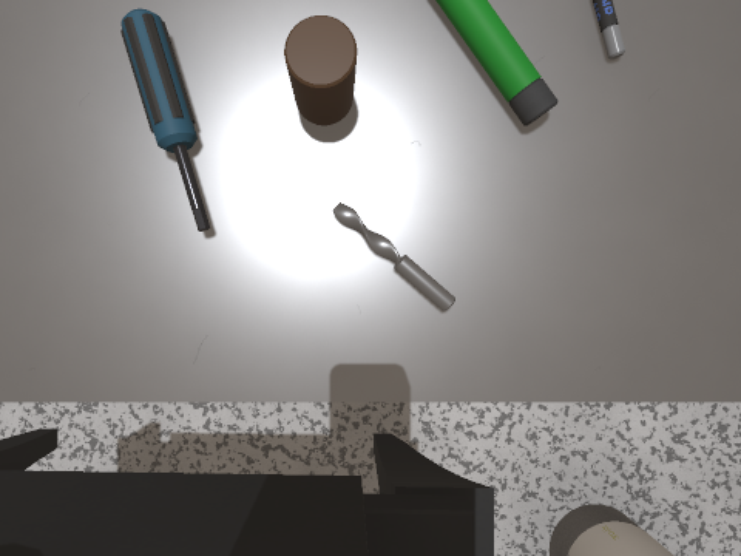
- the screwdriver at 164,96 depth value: 193 mm
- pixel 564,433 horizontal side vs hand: right
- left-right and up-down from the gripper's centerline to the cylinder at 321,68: 31 mm to the right, then 133 mm up
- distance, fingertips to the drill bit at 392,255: 115 mm
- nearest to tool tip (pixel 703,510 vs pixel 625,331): pixel 625,331
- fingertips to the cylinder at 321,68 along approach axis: 36 mm
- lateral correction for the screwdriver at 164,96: 42 mm to the left
